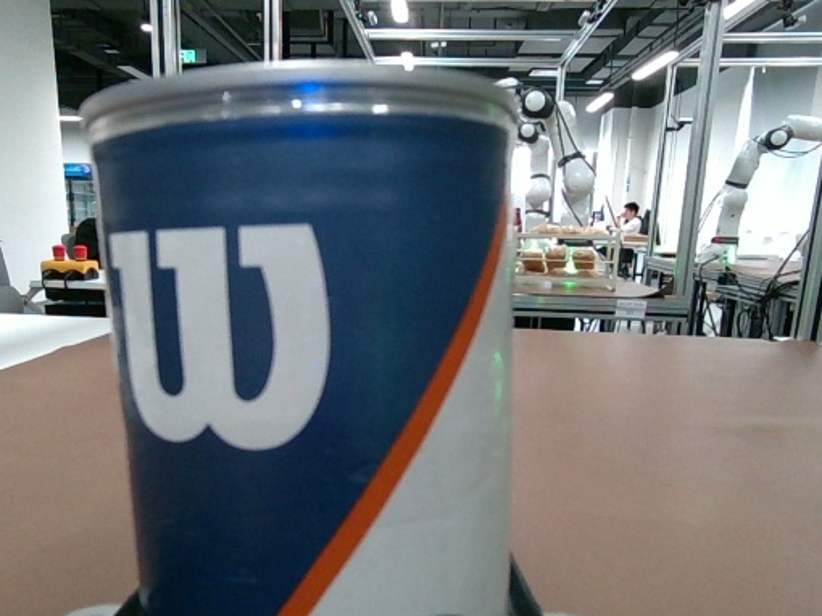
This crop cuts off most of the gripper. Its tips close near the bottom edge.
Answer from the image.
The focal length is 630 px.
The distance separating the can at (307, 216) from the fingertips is 12 centimetres.
